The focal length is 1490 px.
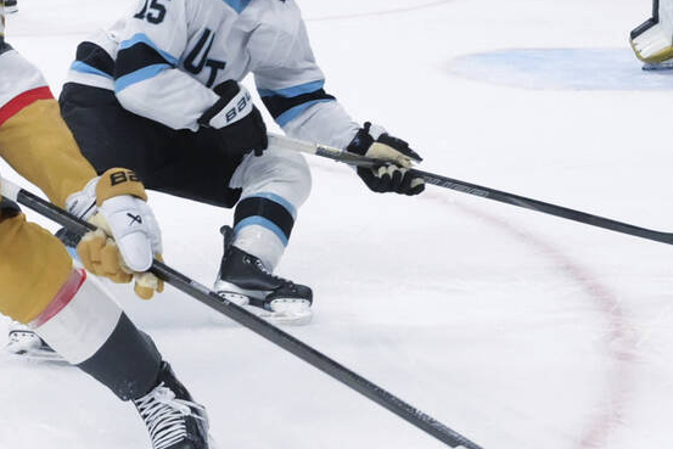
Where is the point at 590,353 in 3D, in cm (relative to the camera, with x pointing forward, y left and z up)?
(270, -46, -23)

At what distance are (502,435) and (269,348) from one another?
0.55m

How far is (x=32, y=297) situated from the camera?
1.95 m

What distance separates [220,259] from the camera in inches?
131

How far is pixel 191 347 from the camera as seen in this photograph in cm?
274

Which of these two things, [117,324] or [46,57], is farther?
[46,57]

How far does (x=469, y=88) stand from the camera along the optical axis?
555 centimetres

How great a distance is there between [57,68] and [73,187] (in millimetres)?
4063

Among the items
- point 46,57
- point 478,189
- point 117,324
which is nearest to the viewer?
point 117,324

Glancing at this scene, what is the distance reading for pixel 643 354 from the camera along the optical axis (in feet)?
8.85

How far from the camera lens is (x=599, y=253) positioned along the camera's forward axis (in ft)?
11.0

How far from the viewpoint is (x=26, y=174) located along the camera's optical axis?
6.97 feet

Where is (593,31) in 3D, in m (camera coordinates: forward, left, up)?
(7.18, -1.23, 0.93)

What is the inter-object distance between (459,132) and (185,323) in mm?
2064

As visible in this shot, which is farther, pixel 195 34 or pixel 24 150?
pixel 195 34

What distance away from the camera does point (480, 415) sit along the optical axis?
240 cm

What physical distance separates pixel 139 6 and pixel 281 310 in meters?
0.65

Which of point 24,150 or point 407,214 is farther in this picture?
point 407,214

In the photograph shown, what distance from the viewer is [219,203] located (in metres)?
3.15

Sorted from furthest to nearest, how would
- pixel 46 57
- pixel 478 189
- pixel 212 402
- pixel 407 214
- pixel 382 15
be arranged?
pixel 382 15
pixel 46 57
pixel 407 214
pixel 478 189
pixel 212 402

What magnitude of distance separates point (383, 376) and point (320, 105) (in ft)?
2.24

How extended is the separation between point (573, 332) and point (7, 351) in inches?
41.3

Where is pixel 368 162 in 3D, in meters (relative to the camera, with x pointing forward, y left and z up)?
(2.87, -0.06, 0.12)
